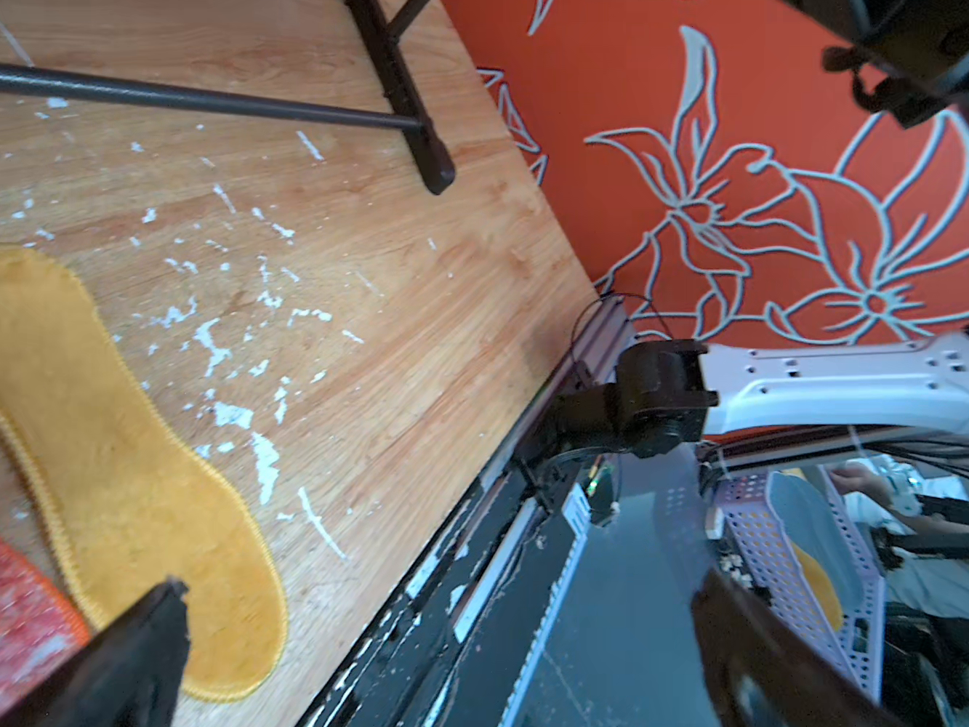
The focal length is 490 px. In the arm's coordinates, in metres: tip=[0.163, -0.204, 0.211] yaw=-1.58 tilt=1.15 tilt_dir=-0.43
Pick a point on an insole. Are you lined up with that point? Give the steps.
Insole: pixel (142, 510)
Where the gripper would land if lowered vertically: (137, 615)
Gap right in the image ≈ -0.009 m
Gap up in the image ≈ 0.042 m
Image right, in the arm's axes = (cos(yaw), sin(yaw)) = (cos(-1.58), sin(-1.58)) = (-0.009, -1.000)
Image up, in the arm's axes = (-sin(yaw), cos(yaw)) = (1.000, -0.009)
Move = gap right × image right + gap up × image up = -0.009 × (-0.009, -1.000) + 0.042 × (1.000, -0.009) = (0.042, 0.009) m
New position = tip + move = (0.163, -0.204) + (0.042, 0.009) = (0.205, -0.195) m
Distance to move = √(0.042² + 0.009²) = 0.043 m
Lined up (within 0.02 m)? 0.043 ≥ 0.02, so no
